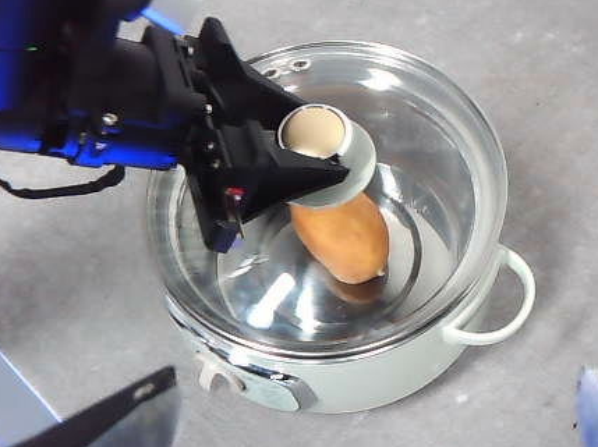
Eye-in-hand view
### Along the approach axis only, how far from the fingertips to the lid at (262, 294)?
34.8 centimetres

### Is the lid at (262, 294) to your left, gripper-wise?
yes

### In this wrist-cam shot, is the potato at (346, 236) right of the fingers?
no

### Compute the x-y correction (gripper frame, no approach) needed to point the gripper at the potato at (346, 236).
left 2.3 centimetres; down 7.0 centimetres

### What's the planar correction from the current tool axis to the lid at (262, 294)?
left 9.4 centimetres; down 13.6 centimetres

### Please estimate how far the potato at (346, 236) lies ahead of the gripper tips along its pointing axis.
30.2 centimetres

